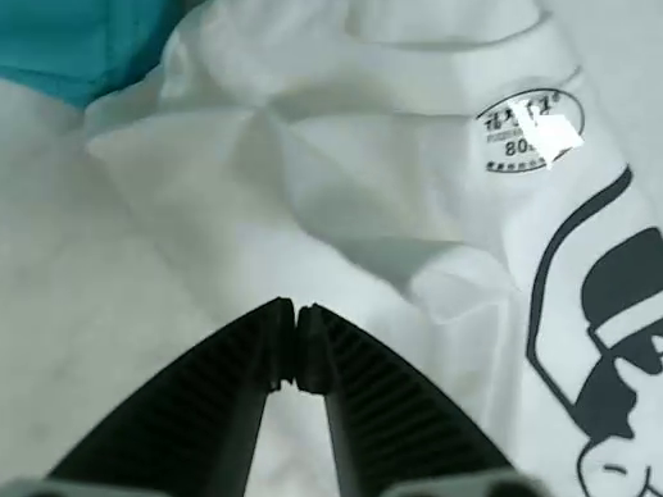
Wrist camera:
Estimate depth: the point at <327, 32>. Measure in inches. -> 6.1 inches
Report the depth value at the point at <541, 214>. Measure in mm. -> 182 millimetres
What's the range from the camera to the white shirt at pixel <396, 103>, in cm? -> 16.4 centimetres
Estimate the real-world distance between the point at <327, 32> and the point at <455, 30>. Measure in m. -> 0.038 metres
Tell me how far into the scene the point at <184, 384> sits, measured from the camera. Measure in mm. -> 104 millimetres
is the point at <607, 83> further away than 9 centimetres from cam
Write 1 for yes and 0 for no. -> 1
